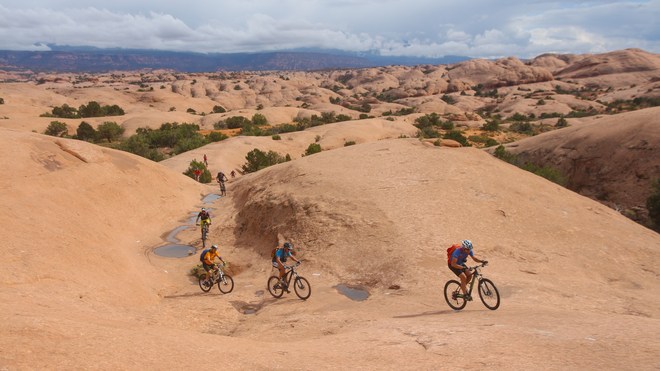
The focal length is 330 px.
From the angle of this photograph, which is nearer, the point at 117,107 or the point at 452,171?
the point at 452,171

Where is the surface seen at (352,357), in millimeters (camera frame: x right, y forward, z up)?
(328, 4891, -2548)

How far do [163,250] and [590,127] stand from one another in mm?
28233

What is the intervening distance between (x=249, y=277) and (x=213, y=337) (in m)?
5.54

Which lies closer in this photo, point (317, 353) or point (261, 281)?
point (317, 353)

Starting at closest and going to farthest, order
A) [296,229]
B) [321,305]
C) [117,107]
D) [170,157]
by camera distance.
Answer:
1. [321,305]
2. [296,229]
3. [170,157]
4. [117,107]

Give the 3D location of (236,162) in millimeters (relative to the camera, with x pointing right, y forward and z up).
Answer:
(-8974, 31750, 2231)

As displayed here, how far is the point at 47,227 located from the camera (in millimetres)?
10008

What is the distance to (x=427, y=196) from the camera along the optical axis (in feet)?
43.2

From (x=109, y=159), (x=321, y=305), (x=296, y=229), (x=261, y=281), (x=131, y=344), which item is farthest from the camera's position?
(x=109, y=159)

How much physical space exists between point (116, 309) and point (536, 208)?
1380 centimetres

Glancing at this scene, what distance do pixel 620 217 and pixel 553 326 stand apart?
36.4 feet

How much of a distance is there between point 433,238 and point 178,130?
39.4 meters

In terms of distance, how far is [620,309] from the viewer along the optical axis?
725 cm

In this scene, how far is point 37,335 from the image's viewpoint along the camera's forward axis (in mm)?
4332

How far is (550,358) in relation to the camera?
4289 millimetres

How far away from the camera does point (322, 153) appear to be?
2141 cm

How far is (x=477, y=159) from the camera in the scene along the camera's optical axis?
55.1 ft

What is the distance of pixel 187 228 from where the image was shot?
16.2m

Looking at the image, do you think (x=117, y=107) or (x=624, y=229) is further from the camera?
(x=117, y=107)

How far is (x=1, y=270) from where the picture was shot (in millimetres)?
7289

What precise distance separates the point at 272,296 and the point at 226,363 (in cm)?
494

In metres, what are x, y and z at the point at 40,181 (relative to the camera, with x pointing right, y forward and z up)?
(-11.24, 12.80, 0.14)
